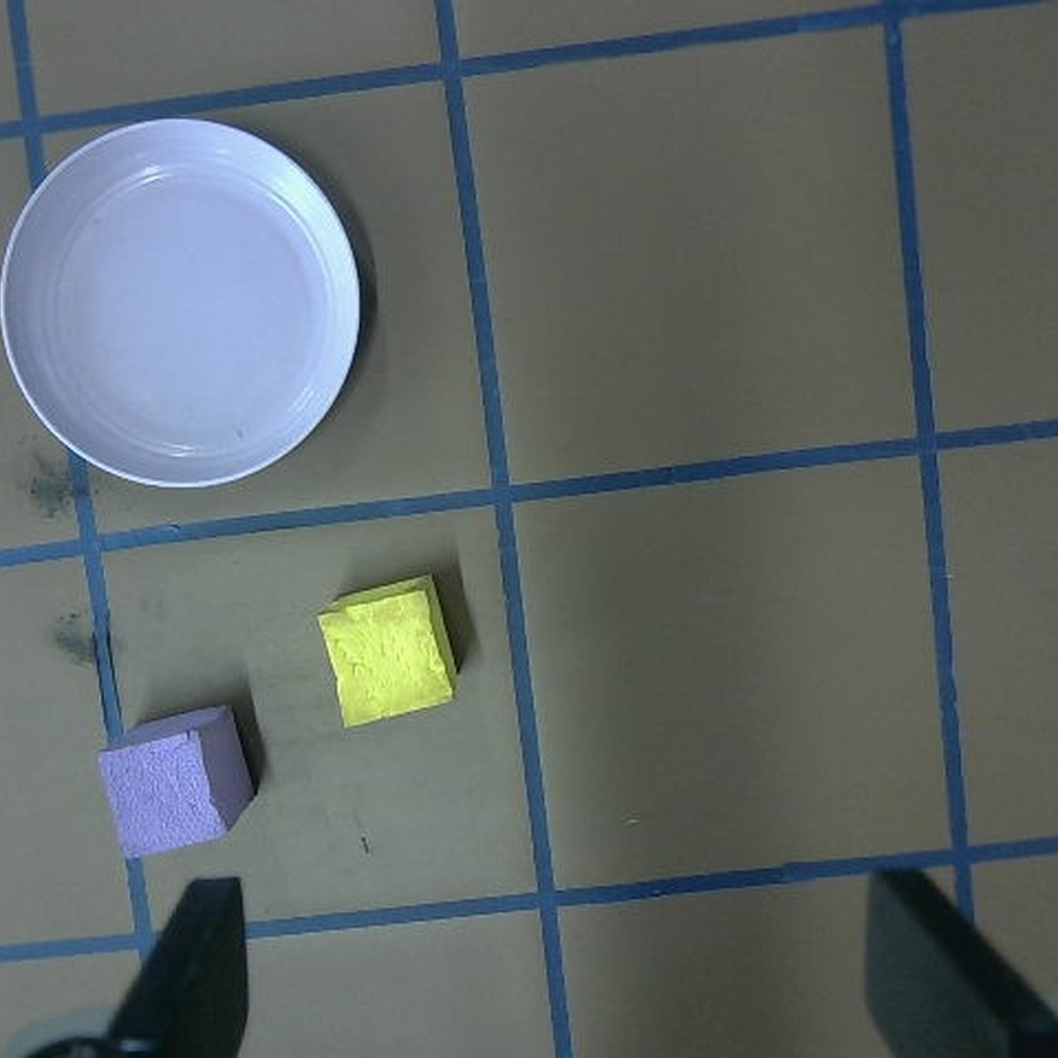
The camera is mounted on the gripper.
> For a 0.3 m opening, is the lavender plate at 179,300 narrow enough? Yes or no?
yes
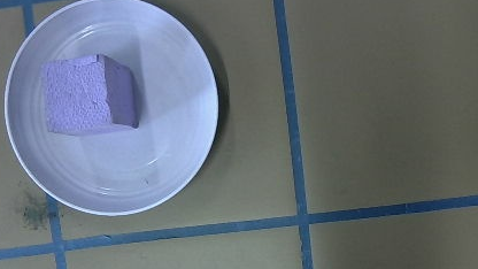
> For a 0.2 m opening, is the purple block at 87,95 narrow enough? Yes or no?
yes
